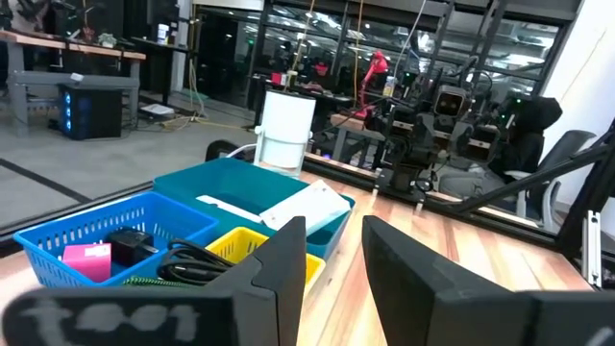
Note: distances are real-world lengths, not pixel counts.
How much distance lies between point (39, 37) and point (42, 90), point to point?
They're about 20.5 inches apart.

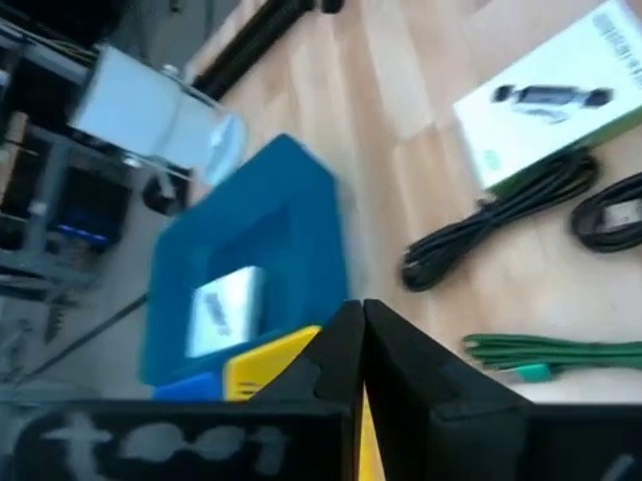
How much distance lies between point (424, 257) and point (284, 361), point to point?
They're about 5.6 inches apart.

